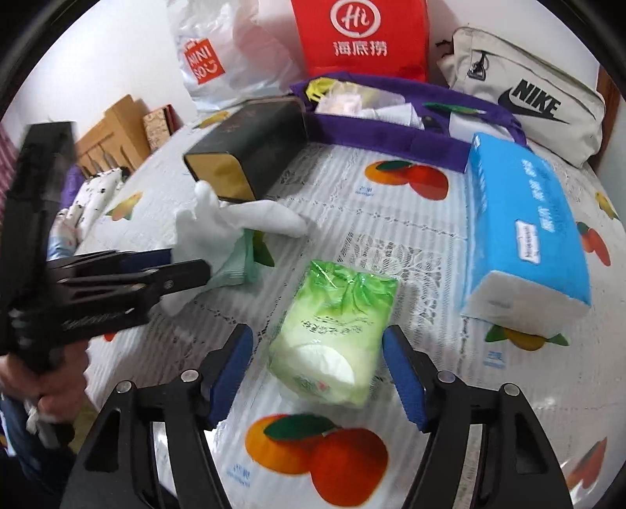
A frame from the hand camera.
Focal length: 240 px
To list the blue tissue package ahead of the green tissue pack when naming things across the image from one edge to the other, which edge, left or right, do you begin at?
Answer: right
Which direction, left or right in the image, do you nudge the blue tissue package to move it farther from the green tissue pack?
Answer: right
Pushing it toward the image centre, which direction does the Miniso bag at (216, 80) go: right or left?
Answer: right
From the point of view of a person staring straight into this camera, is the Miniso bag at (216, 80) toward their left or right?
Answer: right
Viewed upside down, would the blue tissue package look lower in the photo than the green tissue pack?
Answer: yes
